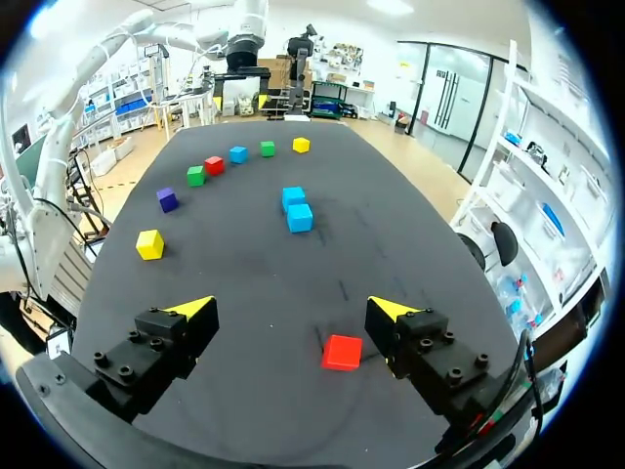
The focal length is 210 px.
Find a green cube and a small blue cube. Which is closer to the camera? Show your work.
Green cube: at (196, 175), depth ≈ 35.8 cm
Small blue cube: at (300, 214), depth ≈ 29.3 cm
Compare the depths: 29.3 < 35.8
Closer: small blue cube
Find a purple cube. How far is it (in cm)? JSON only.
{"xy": [168, 199], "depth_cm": 30.1}
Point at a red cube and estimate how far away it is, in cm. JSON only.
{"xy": [342, 351], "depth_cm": 16.0}
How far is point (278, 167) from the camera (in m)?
0.45
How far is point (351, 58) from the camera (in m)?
3.20
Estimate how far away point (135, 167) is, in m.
1.91
